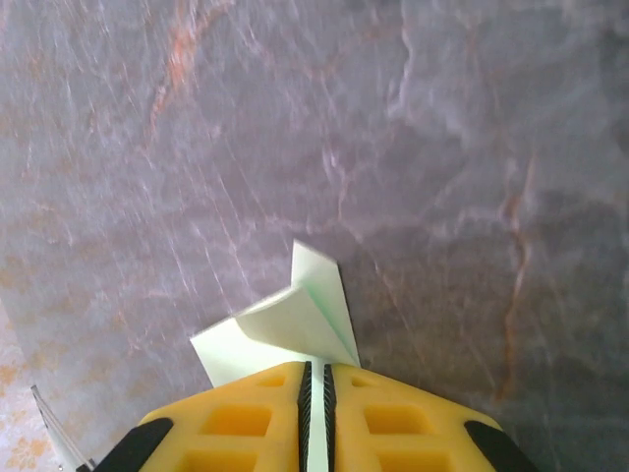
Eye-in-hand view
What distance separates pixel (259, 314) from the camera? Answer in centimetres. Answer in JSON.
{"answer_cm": 10.1}

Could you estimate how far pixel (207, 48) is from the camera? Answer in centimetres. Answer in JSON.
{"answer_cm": 8.8}

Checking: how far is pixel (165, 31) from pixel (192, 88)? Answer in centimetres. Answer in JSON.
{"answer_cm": 1.6}

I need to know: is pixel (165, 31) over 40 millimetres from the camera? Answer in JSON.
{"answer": true}

